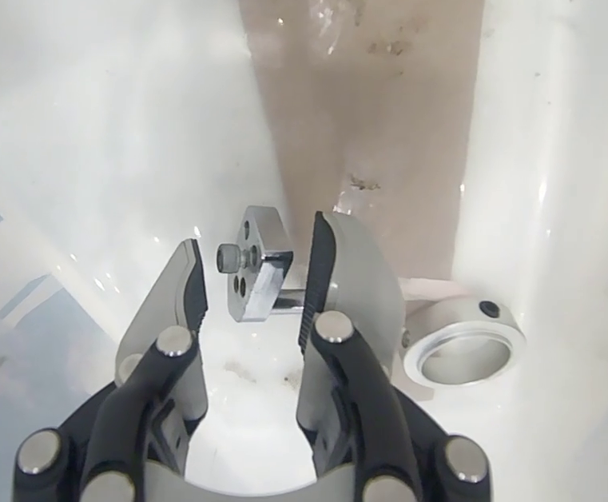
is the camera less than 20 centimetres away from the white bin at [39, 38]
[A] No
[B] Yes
[B]
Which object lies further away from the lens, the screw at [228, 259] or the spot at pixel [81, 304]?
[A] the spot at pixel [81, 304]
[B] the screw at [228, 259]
[A]
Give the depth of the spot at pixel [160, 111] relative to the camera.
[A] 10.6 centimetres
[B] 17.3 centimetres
[A]
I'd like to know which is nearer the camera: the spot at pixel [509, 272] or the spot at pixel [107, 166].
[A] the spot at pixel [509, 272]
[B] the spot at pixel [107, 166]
[B]
